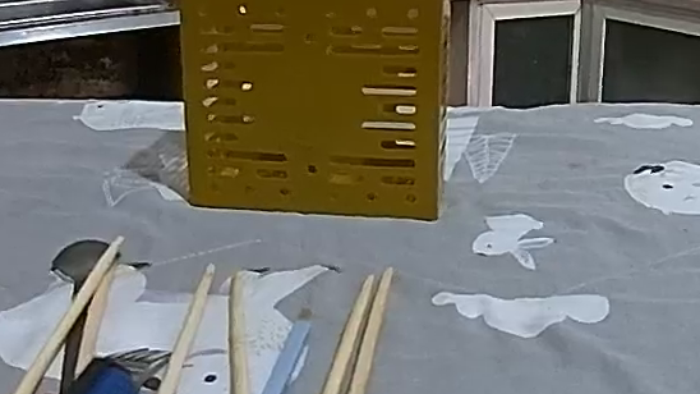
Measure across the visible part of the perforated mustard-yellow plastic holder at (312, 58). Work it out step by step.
Actual span ≈ 15.1 cm
Edge pixels: (183, 63), (443, 72)
Apparent span = √((443 - 183)² + (72 - 63)²) = 260 px
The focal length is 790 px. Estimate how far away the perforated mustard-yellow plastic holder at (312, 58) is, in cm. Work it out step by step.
Distance = focal length × actual span / apparent span = 790 × 15.1 / 260 = 45.9 cm
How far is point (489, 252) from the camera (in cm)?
40.7
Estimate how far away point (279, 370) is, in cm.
29.4
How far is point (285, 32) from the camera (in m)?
0.43
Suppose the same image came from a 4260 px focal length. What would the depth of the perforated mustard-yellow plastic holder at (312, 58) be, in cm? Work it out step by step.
Distance = focal length × actual span / apparent span = 4260 × 15.1 / 260 = 247.4 cm
